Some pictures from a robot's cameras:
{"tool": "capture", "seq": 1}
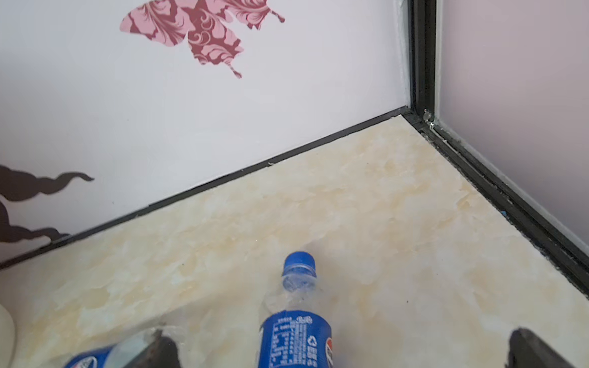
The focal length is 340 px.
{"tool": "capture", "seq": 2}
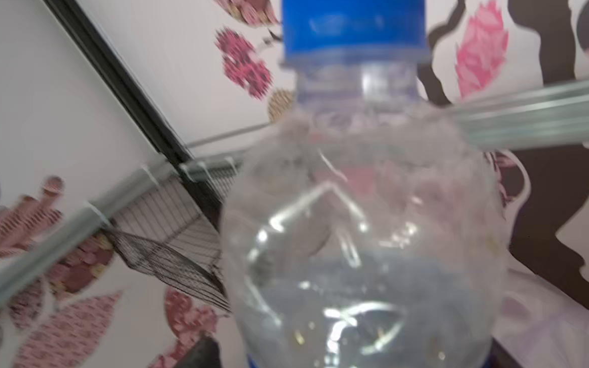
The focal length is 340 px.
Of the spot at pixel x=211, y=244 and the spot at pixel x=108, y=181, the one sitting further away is the spot at pixel x=211, y=244.
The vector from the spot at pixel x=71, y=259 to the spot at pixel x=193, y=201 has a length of 20 centimetres.
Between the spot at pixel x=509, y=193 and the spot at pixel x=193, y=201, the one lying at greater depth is the spot at pixel x=193, y=201.
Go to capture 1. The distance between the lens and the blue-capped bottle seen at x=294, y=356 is 24 centimetres.
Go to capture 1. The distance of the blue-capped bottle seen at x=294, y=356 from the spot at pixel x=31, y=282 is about 37 centimetres.
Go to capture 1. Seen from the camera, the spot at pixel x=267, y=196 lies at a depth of 45 centimetres.
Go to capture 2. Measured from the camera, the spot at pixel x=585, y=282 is 31 centimetres away.
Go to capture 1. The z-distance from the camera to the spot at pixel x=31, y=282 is 45 centimetres.
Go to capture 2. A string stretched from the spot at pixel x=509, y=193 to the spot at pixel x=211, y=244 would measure 57 centimetres.
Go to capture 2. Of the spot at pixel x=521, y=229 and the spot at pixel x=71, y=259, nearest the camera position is the spot at pixel x=521, y=229.
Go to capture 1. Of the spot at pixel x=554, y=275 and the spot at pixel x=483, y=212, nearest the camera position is the spot at pixel x=554, y=275.
